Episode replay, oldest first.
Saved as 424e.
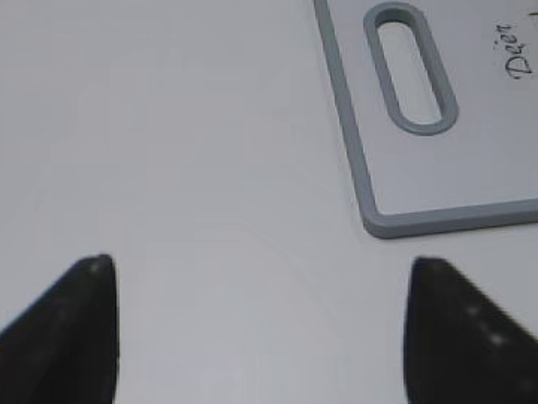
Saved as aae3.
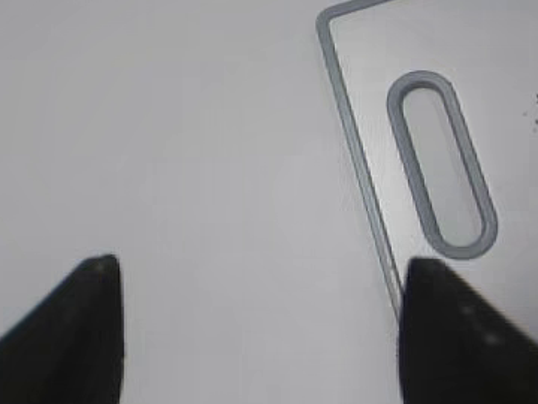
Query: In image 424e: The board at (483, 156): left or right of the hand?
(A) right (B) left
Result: (A)
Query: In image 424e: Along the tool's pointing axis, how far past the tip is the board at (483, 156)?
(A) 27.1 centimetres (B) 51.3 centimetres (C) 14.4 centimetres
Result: (A)
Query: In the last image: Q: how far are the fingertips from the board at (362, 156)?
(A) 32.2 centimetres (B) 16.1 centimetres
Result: (A)
